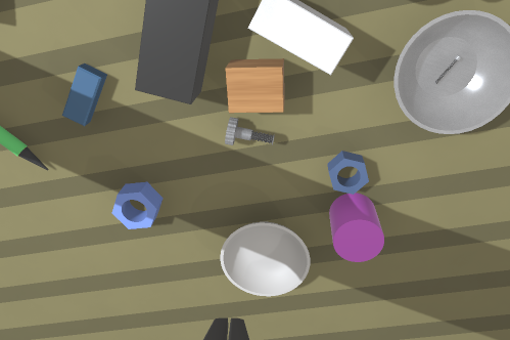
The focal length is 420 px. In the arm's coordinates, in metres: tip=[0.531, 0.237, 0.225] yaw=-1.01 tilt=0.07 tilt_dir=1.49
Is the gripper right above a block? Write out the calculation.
Block: pixel (256, 85)
Where the gripper would land: (270, 104)
Gap right in the image ≈ -0.011 m
Gap up in the image ≈ 0.015 m
Image right, in the arm's axes = (cos(yaw), sin(yaw)) = (cos(-1.01), sin(-1.01)) = (0.532, -0.847)
Image up, in the arm's axes = (-sin(yaw), cos(yaw)) = (0.847, 0.532)
Move = gap right × image right + gap up × image up = -0.011 × (0.532, -0.847) + 0.015 × (0.847, 0.532) = (0.007, 0.017) m
New position = tip + move = (0.531, 0.237) + (0.007, 0.017) = (0.538, 0.254) m
Distance to move = √(0.007² + 0.017²) = 0.018 m
Lined up (within 0.02 m)? 0.018 < 0.02, so yes
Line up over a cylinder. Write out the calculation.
Cylinder: pixel (356, 227)
Where the gripper would land: (270, 104)
Gap right in the image ≈ 0.077 m
Gap up in the image ≈ -0.101 m
Image right, in the arm's axes = (cos(yaw), sin(yaw)) = (cos(-1.01), sin(-1.01)) = (0.532, -0.847)
Image up, in the arm's axes = (-sin(yaw), cos(yaw)) = (0.847, 0.532)
Move = gap right × image right + gap up × image up = 0.077 × (0.532, -0.847) + (-0.101) × (0.847, 0.532) = (-0.045, -0.119) m
New position = tip + move = (0.531, 0.237) + (-0.045, -0.119) = (0.486, 0.118) m
Distance to move = √((-0.045)² + (-0.119)²) = 0.127 m
Lined up before moving (within 0.02 m)? 0.127 ≥ 0.02, so no
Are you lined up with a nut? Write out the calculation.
Nut: pixel (353, 180)
Where the gripper would land: (270, 104)
Gap right in the image ≈ 0.076 m
Gap up in the image ≈ -0.076 m
Image right, in the arm's axes = (cos(yaw), sin(yaw)) = (cos(-1.01), sin(-1.01)) = (0.532, -0.847)
Image up, in the arm's axes = (-sin(yaw), cos(yaw)) = (0.847, 0.532)
Move = gap right × image right + gap up × image up = 0.076 × (0.532, -0.847) + (-0.076) × (0.847, 0.532) = (-0.024, -0.105) m
New position = tip + move = (0.531, 0.237) + (-0.024, -0.105) = (0.507, 0.132) m
Distance to move = √((-0.024)² + (-0.105)²) = 0.108 m
Lined up (within 0.02 m)? 0.108 ≥ 0.02, so no
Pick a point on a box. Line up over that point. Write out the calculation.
Box: pixel (300, 30)
Where the gripper would land: (270, 104)
Gap right in the image ≈ 0.022 m
Gap up in the image ≈ 0.061 m
Image right, in the arm's axes = (cos(yaw), sin(yaw)) = (cos(-1.01), sin(-1.01)) = (0.532, -0.847)
Image up, in the arm's axes = (-sin(yaw), cos(yaw)) = (0.847, 0.532)
Move = gap right × image right + gap up × image up = 0.022 × (0.532, -0.847) + 0.061 × (0.847, 0.532) = (0.063, 0.014) m
New position = tip + move = (0.531, 0.237) + (0.063, 0.014) = (0.594, 0.251) m
Distance to move = √(0.063² + 0.014²) = 0.065 m
Lined up before moving (within 0.02 m)? 0.065 ≥ 0.02, so no
